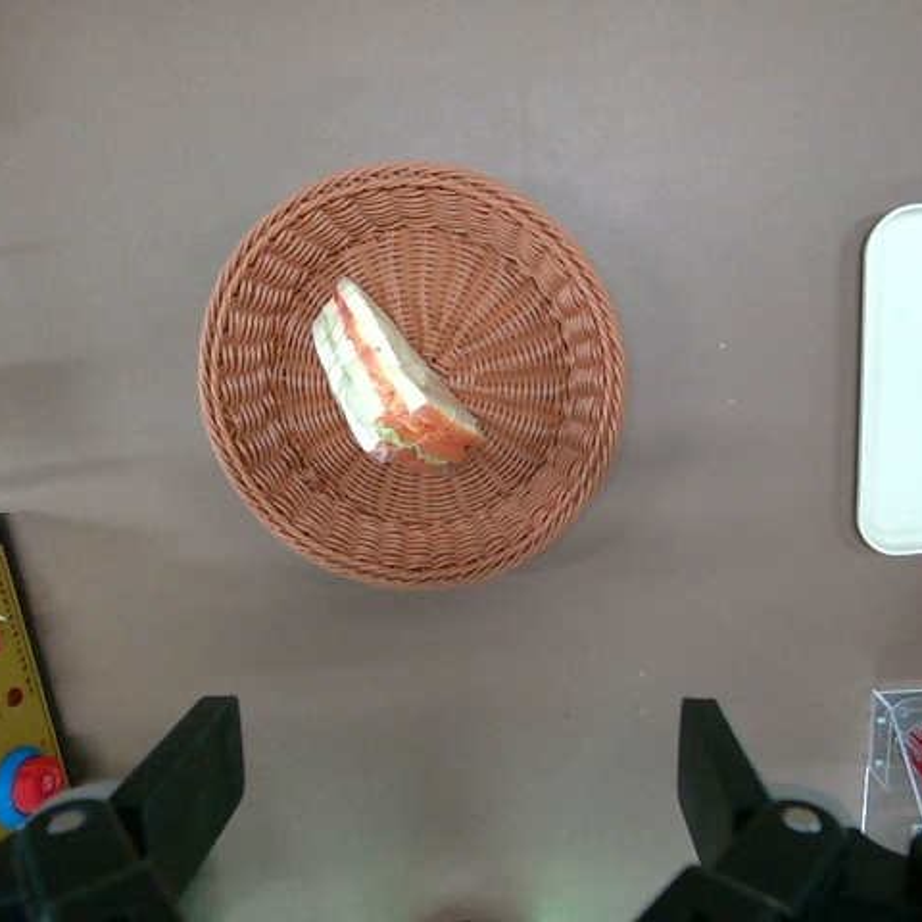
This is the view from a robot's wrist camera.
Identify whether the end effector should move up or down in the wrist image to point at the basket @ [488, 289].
up
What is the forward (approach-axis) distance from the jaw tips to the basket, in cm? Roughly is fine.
about 40 centimetres
